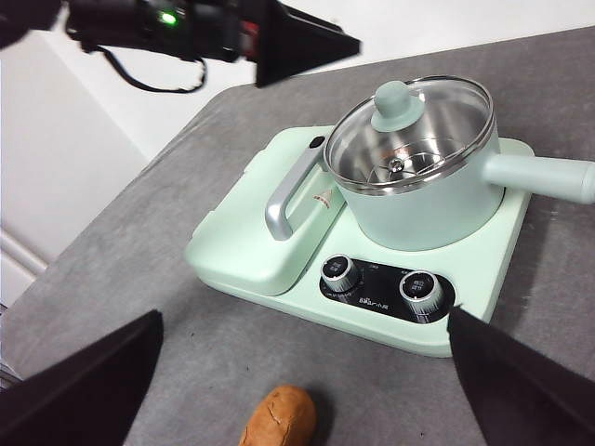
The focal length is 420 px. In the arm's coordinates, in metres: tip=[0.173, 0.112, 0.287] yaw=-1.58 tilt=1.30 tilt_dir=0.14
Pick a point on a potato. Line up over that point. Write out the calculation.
Potato: at (284, 418)
Going straight down, the gripper lands: below the image
Gap right in the image ≈ -0.129 m
Gap up in the image ≈ 0.095 m
Image right, in the arm's axes = (cos(yaw), sin(yaw)) = (cos(-1.58), sin(-1.58)) = (-0.009, -1.000)
Image up, in the arm's axes = (-sin(yaw), cos(yaw)) = (1.000, -0.009)
Move = gap right × image right + gap up × image up = -0.129 × (-0.009, -1.000) + 0.095 × (1.000, -0.009) = (0.096, 0.128) m
Goal = tip + move = (0.173, 0.112) + (0.096, 0.128) = (0.269, 0.240) m
Distance to move = √(0.096² + 0.128²) = 0.160 m
Lined up to begin with (within 0.02 m)? 0.160 ≥ 0.02, so no
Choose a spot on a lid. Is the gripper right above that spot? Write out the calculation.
Lid: at (410, 135)
Going straight down, the gripper lands: below the image
Gap right in the image ≈ 0.049 m
Gap up in the image ≈ 0.276 m
Image right, in the arm's axes = (cos(yaw), sin(yaw)) = (cos(-1.58), sin(-1.58)) = (-0.009, -1.000)
Image up, in the arm's axes = (-sin(yaw), cos(yaw)) = (1.000, -0.009)
Move = gap right × image right + gap up × image up = 0.049 × (-0.009, -1.000) + 0.276 × (1.000, -0.009) = (0.276, -0.051) m
Goal = tip + move = (0.173, 0.112) + (0.276, -0.051) = (0.449, 0.061) m
Distance to move = √(0.276² + (-0.051)²) = 0.281 m
Lined up (within 0.02 m)? 0.281 ≥ 0.02, so no
